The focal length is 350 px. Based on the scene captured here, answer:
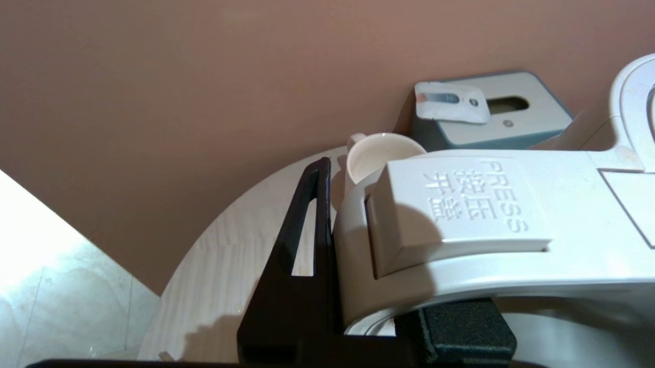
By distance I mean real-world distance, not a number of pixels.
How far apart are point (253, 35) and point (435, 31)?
0.712ft

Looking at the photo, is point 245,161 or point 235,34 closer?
point 235,34

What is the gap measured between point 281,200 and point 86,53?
268 mm

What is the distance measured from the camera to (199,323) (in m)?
0.385

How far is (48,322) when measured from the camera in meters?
1.138

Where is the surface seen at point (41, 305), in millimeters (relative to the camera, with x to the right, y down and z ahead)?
(-974, 416, 1171)

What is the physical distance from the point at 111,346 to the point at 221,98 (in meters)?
1.079

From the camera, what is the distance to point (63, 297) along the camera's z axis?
3.903ft

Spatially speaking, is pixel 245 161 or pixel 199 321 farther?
pixel 245 161

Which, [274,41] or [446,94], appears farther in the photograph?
[446,94]

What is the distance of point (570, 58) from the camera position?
1.703 ft

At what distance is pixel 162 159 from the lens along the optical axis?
47.1 centimetres

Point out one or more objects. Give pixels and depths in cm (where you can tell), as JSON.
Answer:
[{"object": "kettle", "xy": [466, 205]}, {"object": "cup", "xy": [376, 154], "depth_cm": 44.8}]

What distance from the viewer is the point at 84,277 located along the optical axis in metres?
1.236

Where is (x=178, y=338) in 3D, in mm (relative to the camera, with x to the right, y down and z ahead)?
(-160, 166, 369)

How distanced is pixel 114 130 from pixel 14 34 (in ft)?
0.416

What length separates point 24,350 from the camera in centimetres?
108.8

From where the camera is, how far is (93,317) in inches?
45.32
